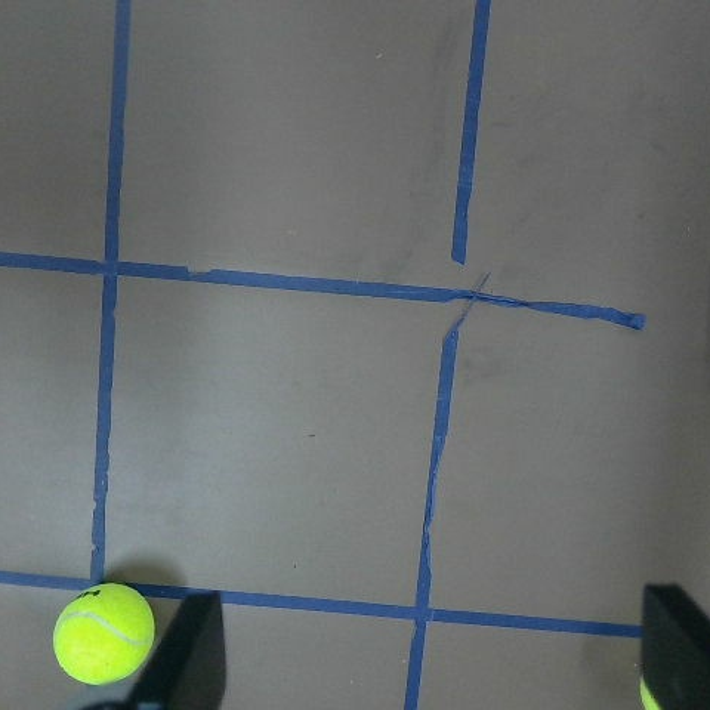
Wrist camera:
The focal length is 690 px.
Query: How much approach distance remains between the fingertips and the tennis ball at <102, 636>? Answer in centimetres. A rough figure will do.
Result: 28cm ahead.
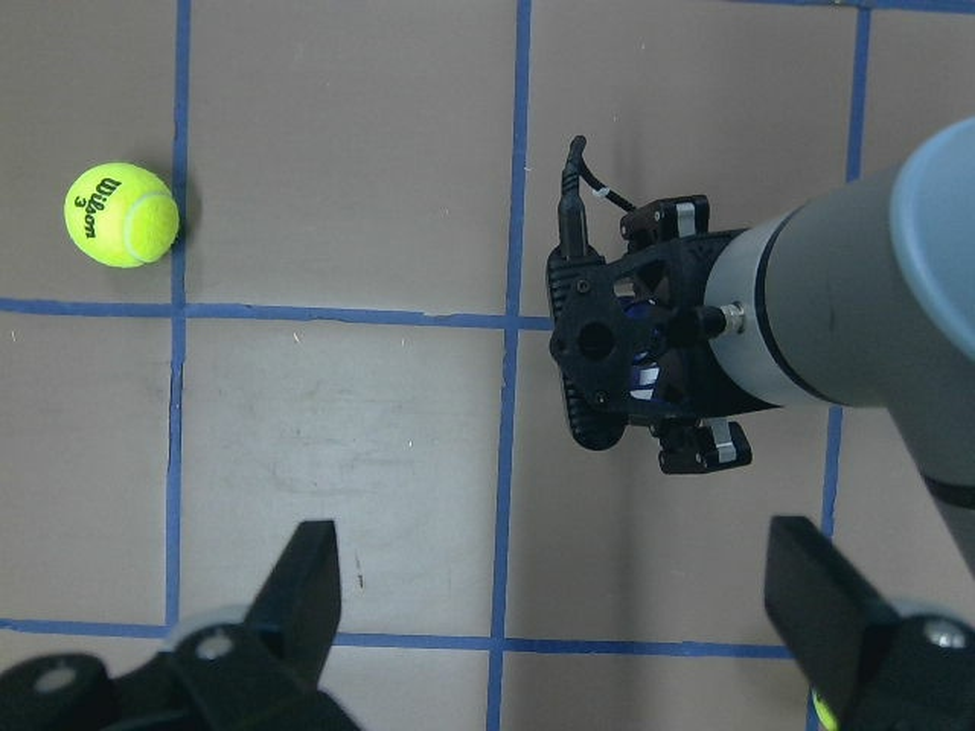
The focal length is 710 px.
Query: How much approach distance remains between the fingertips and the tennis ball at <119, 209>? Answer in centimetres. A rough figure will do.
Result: 30cm ahead.
